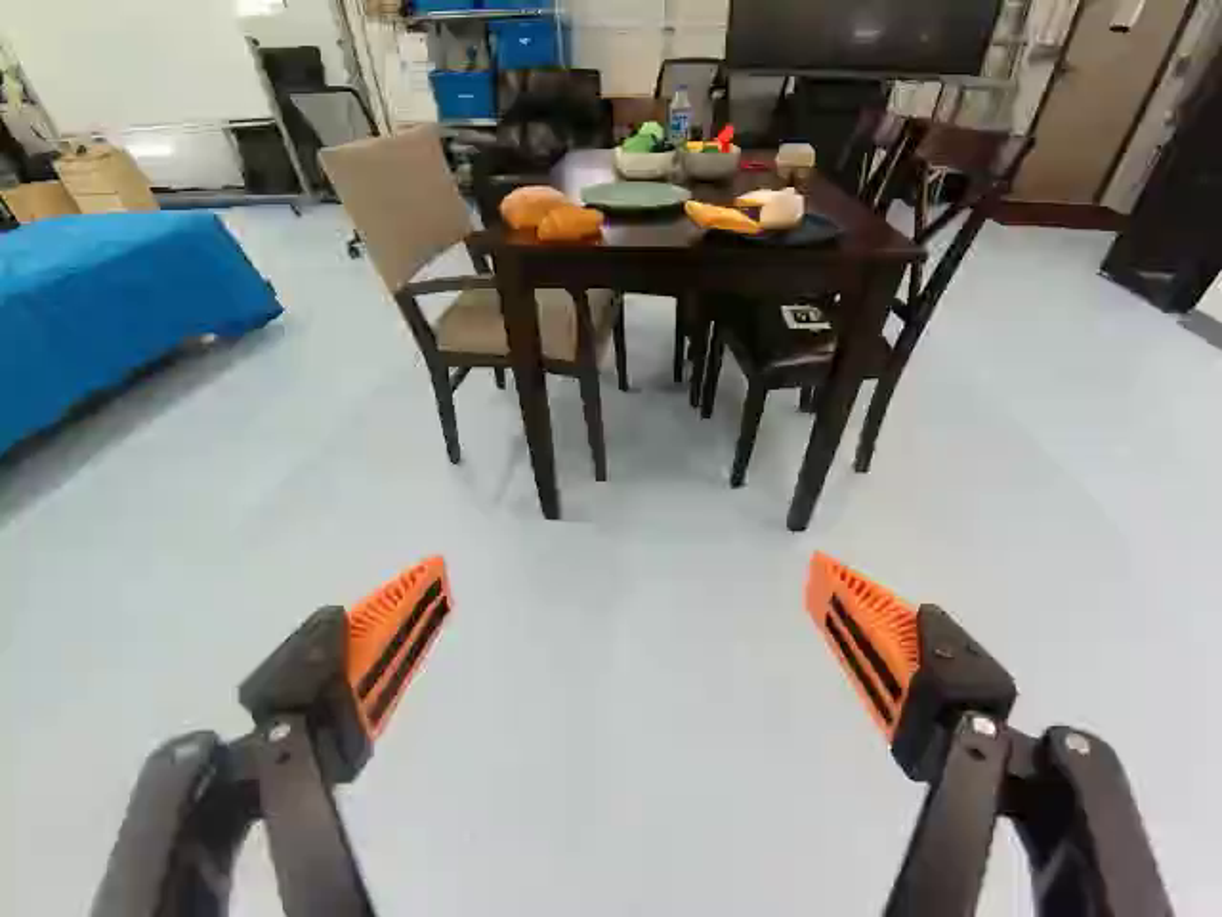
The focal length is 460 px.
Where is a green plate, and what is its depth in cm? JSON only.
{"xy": [617, 195], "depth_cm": 103.3}
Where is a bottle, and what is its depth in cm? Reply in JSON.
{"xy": [680, 106], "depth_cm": 124.3}
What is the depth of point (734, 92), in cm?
336.9
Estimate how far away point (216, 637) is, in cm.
103.3
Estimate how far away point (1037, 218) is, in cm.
379.1
